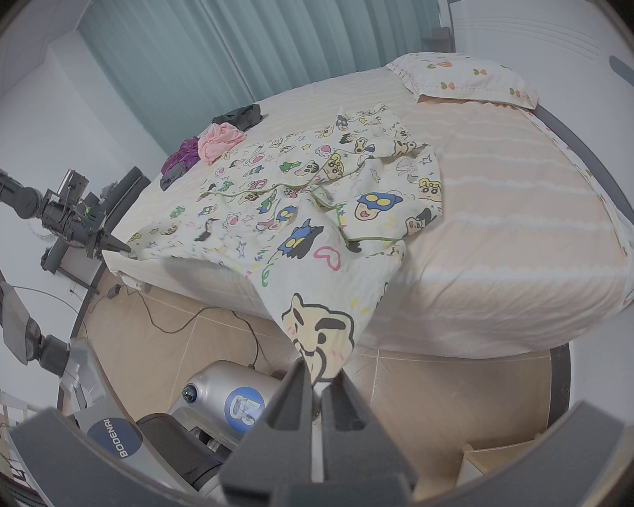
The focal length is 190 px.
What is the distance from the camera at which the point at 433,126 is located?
33.9 cm

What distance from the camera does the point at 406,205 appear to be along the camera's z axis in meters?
0.204

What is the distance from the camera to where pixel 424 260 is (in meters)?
0.203

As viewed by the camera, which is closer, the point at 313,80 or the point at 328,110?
the point at 328,110

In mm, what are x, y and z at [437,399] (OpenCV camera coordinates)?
(336, 399, 393)

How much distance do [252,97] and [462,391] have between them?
7.630ft

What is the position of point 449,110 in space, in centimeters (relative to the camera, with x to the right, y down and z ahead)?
(34.5, -36.8, 36.6)

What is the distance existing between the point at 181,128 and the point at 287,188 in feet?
8.128

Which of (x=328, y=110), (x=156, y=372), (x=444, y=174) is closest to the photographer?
(x=444, y=174)

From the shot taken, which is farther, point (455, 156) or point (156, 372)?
point (156, 372)

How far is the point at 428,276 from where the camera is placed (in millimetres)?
198

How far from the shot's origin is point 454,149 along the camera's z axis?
0.283 metres

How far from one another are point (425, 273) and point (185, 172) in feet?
3.139

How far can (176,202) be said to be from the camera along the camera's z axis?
53.9 cm

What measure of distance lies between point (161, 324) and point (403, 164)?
1.268m

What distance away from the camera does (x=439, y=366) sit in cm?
44.6

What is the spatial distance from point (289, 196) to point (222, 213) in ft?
0.490

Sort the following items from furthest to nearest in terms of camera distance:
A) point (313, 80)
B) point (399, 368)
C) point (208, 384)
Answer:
point (313, 80), point (399, 368), point (208, 384)

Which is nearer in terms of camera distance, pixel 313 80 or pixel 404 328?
pixel 404 328

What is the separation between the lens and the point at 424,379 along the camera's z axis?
43.8cm

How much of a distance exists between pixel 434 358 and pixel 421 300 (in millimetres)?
413

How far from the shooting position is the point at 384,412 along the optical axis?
0.419 m

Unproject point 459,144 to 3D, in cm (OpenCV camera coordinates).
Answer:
(27.4, -20.9, 28.7)
